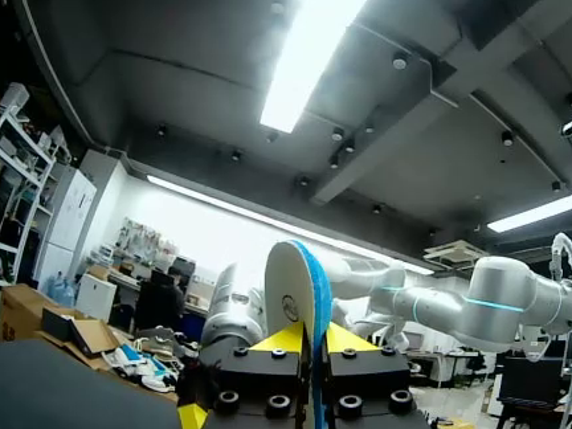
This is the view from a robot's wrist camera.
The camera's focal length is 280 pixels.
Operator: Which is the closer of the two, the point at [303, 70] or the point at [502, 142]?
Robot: the point at [303, 70]
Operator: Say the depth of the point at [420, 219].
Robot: 4.97 m
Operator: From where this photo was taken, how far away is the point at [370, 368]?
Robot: 0.07 m
